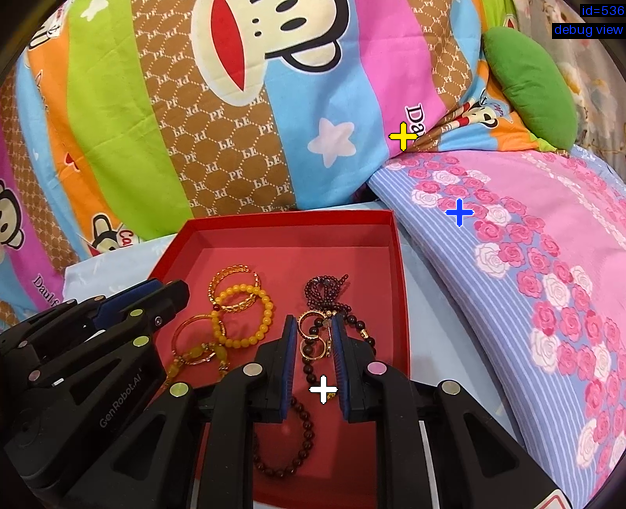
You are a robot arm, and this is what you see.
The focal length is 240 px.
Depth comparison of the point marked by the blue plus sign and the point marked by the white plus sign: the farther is the point marked by the blue plus sign.
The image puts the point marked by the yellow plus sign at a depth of 29 cm.
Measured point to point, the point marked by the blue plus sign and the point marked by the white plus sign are 22 cm apart.
